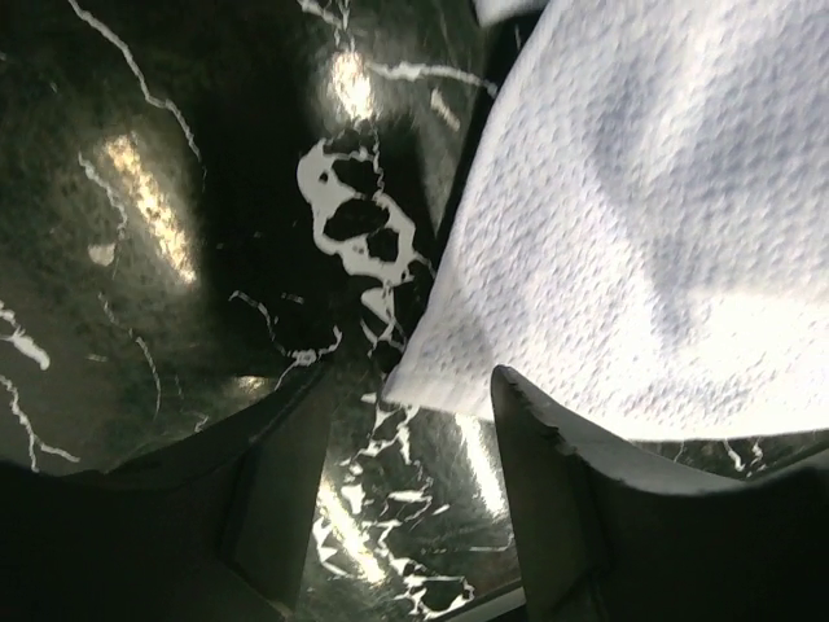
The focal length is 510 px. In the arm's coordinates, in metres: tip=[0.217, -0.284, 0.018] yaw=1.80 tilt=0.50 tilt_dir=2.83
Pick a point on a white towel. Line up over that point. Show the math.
White towel: at (637, 255)
Where the gripper would land: (401, 363)
Offset right in the image ≈ 0.070 m
Offset up in the image ≈ 0.033 m
Image right, in the arm's axes = (cos(yaw), sin(yaw)) = (cos(1.80), sin(1.80)) = (-0.227, 0.974)
Image up, in the arm's axes = (-sin(yaw), cos(yaw)) = (-0.974, -0.227)
Move = offset right × image right + offset up × image up = 0.070 × (-0.227, 0.974) + 0.033 × (-0.974, -0.227) = (-0.048, 0.061) m
Target = tip + move = (0.217, -0.284) + (-0.048, 0.061) = (0.169, -0.223) m
Length of the move = √((-0.048)² + 0.061²) = 0.078 m
Lined up already (within 0.02 m)? 0.078 ≥ 0.02, so no
